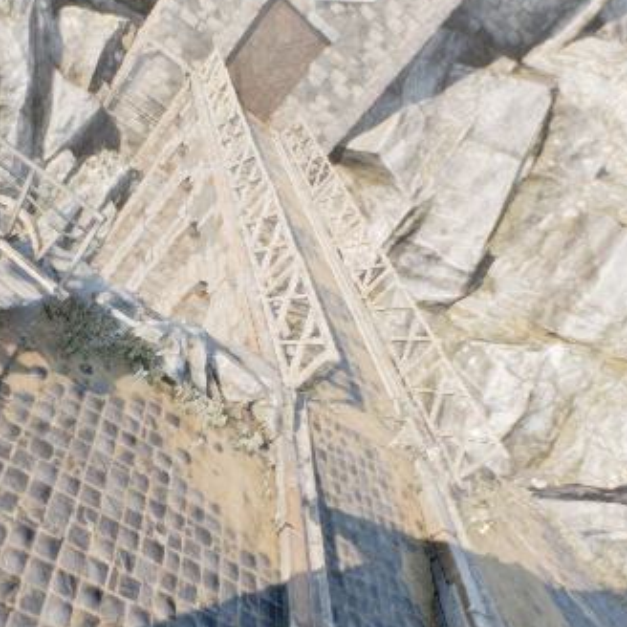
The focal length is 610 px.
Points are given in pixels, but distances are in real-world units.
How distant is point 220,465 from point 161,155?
17.6 m

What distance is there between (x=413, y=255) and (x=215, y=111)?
11.7 meters

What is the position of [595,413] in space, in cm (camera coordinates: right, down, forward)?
(1058, 398, 2584)

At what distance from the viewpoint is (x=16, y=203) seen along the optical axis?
6084 mm

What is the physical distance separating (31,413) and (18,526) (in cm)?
133

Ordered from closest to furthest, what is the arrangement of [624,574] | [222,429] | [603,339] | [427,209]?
[222,429]
[624,574]
[603,339]
[427,209]

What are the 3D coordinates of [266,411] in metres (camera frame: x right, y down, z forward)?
(-0.74, 1.47, 8.96)

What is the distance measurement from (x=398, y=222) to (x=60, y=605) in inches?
986

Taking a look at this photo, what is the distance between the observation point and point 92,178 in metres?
23.3

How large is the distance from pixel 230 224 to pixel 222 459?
763cm

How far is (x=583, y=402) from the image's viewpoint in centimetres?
2610

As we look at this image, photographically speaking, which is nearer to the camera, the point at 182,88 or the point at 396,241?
the point at 182,88

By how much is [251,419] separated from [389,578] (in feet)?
10.4

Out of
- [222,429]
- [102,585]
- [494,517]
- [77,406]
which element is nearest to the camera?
[102,585]

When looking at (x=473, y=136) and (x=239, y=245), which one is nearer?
(x=239, y=245)

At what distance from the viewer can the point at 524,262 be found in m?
29.0

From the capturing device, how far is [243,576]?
648 cm

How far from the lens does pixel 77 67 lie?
22.7m

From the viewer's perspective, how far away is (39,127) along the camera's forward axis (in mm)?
22272

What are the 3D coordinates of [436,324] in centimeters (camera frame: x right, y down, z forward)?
(528, 56, 2908)

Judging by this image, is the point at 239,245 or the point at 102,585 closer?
the point at 102,585

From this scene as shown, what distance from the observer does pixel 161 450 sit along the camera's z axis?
6941mm

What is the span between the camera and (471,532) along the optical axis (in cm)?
1158
